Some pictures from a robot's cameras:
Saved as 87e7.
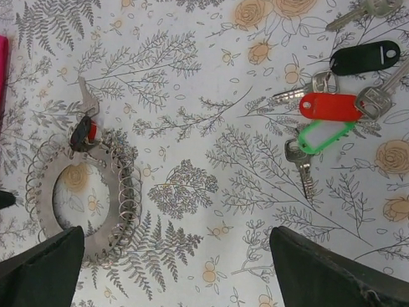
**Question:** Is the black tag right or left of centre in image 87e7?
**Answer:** right

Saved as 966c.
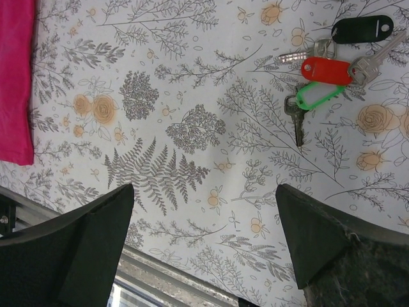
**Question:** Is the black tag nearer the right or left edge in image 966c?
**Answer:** right

